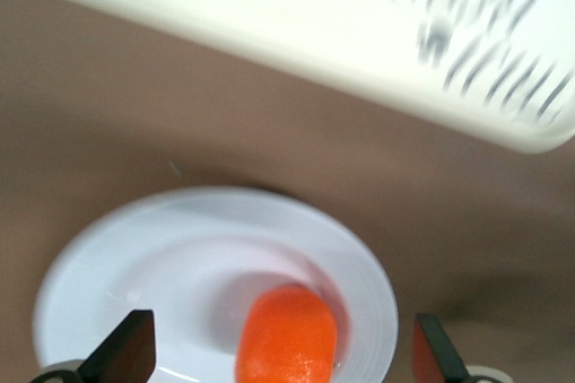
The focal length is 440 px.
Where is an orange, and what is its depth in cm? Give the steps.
Pixel: (287, 347)
Edge pixels: (241, 340), (332, 362)
Size in pixels = √((332 − 241)² + (362 − 340)²) = 94 px
Real size ≈ 5.3 cm
Depth = focal length × real size / size in pixels = 440 × 5.3 / 94 = 24.8 cm
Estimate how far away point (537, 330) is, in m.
0.326
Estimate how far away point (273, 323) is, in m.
0.249
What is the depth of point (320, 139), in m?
0.256
